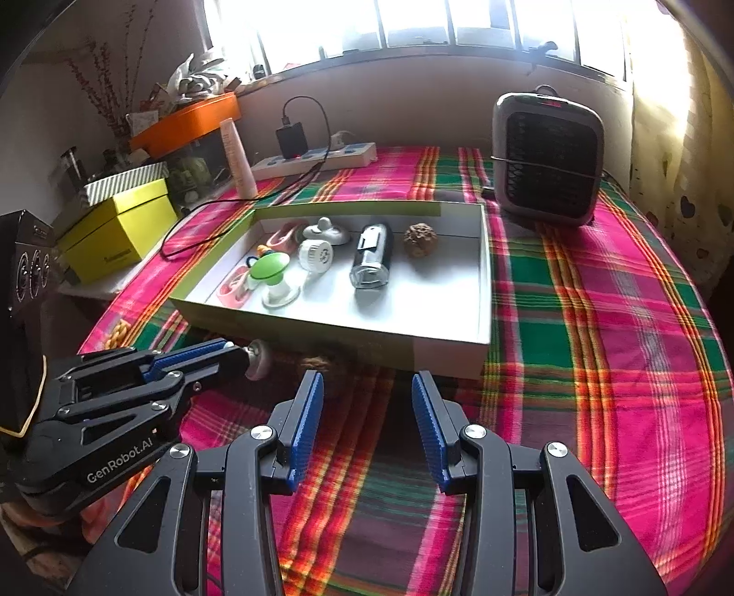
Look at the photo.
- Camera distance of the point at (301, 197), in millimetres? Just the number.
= 372
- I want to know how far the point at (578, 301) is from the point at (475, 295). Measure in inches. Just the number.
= 3.4
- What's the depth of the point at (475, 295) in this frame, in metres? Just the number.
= 0.191
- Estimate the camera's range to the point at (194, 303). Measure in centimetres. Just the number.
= 18.6
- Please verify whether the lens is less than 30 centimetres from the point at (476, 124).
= No
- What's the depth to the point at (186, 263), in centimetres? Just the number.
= 31.1
